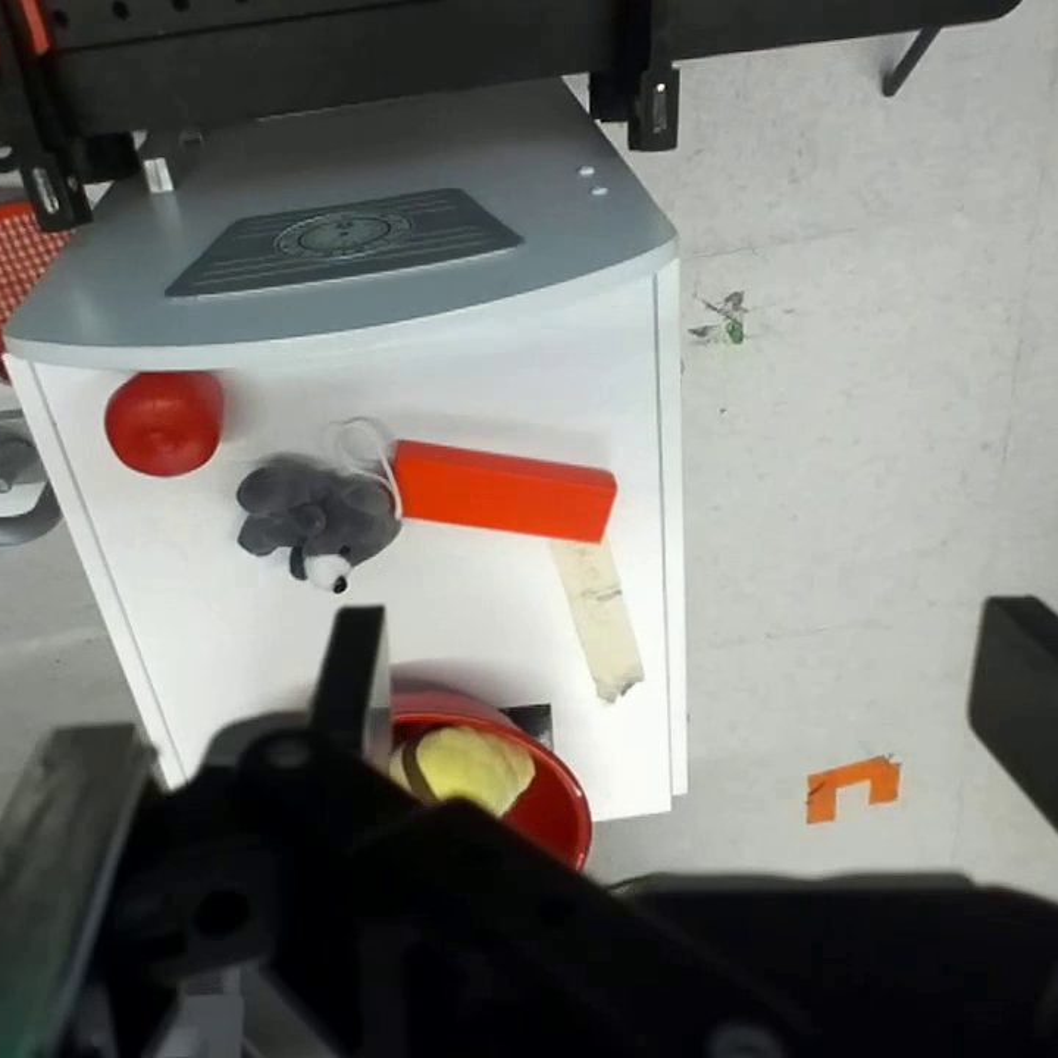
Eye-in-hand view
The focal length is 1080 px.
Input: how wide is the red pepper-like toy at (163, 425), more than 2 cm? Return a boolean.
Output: true
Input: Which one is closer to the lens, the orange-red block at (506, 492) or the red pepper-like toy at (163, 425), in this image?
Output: The red pepper-like toy, it seems.
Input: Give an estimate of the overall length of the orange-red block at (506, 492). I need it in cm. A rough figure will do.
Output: It measures roughly 9 cm.
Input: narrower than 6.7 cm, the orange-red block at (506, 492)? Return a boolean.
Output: true
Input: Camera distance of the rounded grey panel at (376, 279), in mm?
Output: The rounded grey panel at (376, 279) sits about 395 mm away.
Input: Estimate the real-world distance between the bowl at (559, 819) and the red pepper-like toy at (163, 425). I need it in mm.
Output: Around 253 mm.
